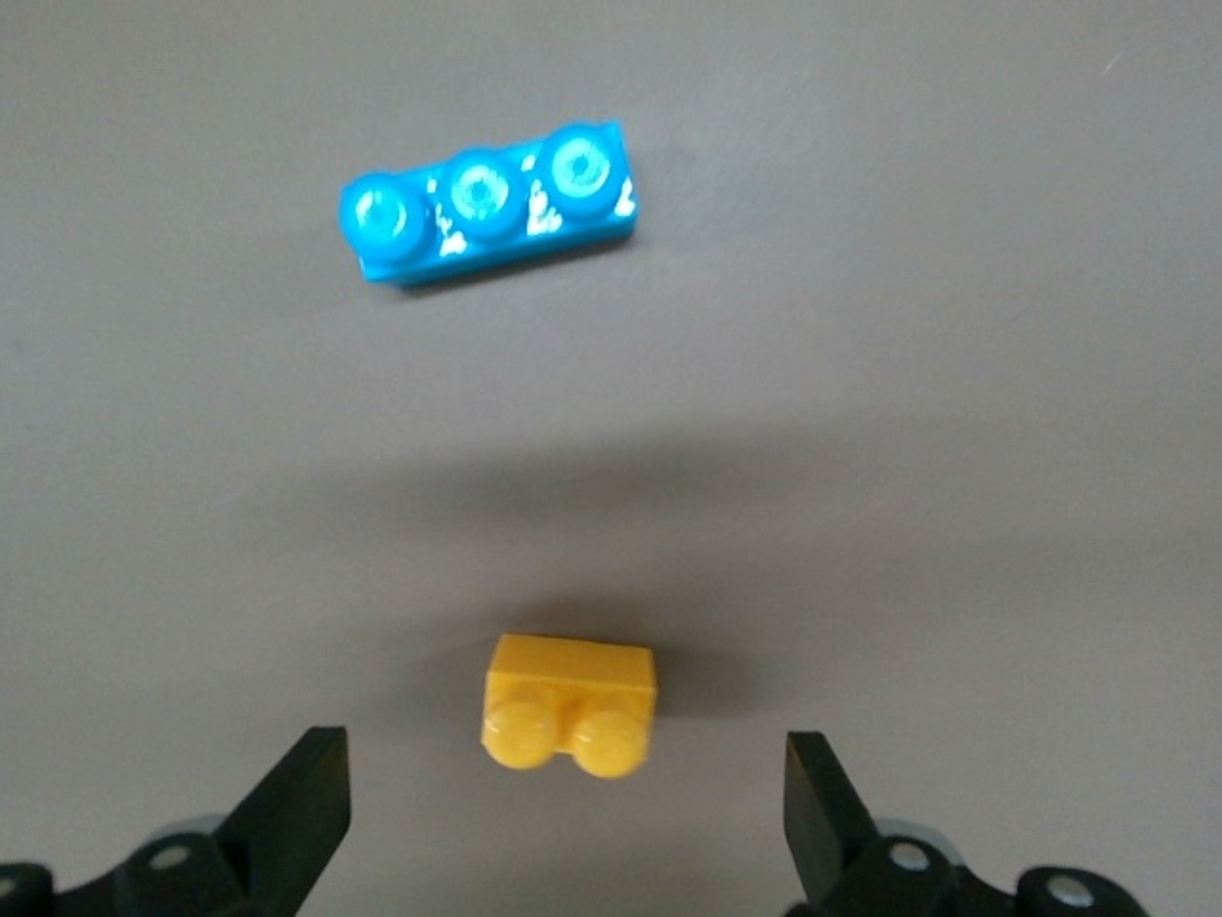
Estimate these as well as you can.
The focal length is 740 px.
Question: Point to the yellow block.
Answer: (568, 702)

